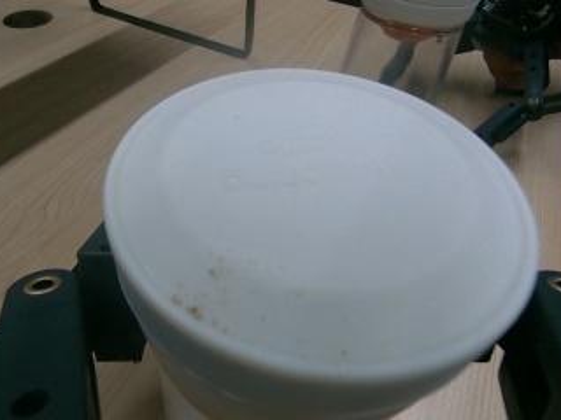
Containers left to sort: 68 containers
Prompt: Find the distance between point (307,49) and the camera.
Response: Somewhere near 37.3 centimetres.

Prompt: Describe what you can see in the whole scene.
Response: A container with a round white lid is right in front of me, between the dark jaws of my gripper, and there are a few brown specks on the lid. Behind it, on a wood-grain table, are a clear container with a white top and some dark mechanical parts. A thin dark metal frame is also visible near the top left.

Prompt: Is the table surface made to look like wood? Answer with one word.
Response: Yes

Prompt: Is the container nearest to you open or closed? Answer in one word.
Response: Closed

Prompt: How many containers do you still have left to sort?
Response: I still have 68 containers left to sort.

